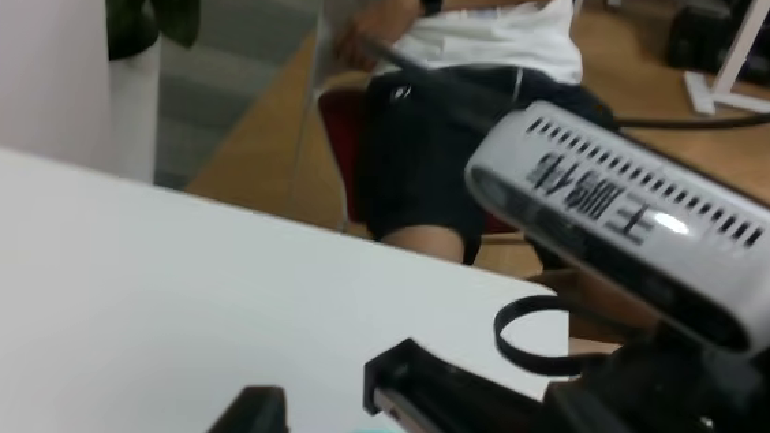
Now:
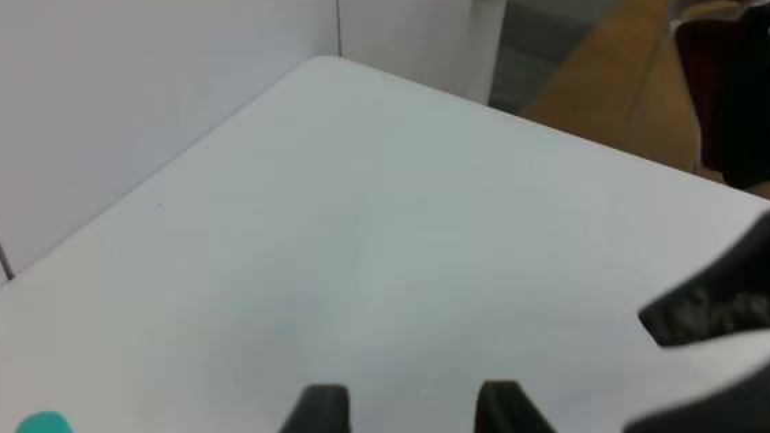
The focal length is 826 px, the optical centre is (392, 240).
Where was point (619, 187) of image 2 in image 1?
[242, 241]
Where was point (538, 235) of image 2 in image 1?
[162, 293]
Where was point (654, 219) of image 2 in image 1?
[275, 266]
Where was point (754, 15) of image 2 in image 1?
[378, 83]
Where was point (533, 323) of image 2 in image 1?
[155, 379]
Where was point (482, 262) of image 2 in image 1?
[102, 327]
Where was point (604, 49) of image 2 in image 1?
[266, 119]
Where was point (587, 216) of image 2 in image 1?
[212, 270]
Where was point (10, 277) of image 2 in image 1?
out of view
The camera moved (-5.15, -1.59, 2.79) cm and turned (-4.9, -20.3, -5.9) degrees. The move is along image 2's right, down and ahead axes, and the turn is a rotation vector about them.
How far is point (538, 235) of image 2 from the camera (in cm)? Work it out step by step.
In image 1: (162, 293)
Lens distortion: small
With the camera's turn undone = (162, 293) rotated by (4.9, 20.3, 5.9) degrees = (460, 213)
Shift in x = 460 − 538 = -78 px
Pixels from centre = 460 − 392 = 68 px
Depth = (focal length × move right − pixels from centre × move ahead) ÷ shift = (826 × (-5.15) − 68 × 2.79) ÷ (-78) = (-4253.9 − 189.72) ÷ (-78) = -4443.62 ÷ (-78) = 57.0 cm
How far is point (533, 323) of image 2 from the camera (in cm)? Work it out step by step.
In image 1: (155, 379)
Lens distortion: small
With the camera's turn undone = (155, 379) rotated by (4.9, 20.3, 5.9) degrees = (446, 294)
Shift in x = 446 − 533 = -87 px
Pixels from centre = 446 − 392 = 54 px
Depth = (focal length × move right − pixels from centre × move ahead) ÷ shift = (826 × (-5.15) − 54 × 2.79) ÷ (-87) = (-4253.9 − 150.66) ÷ (-87) = -4404.56 ÷ (-87) = 50.6 cm
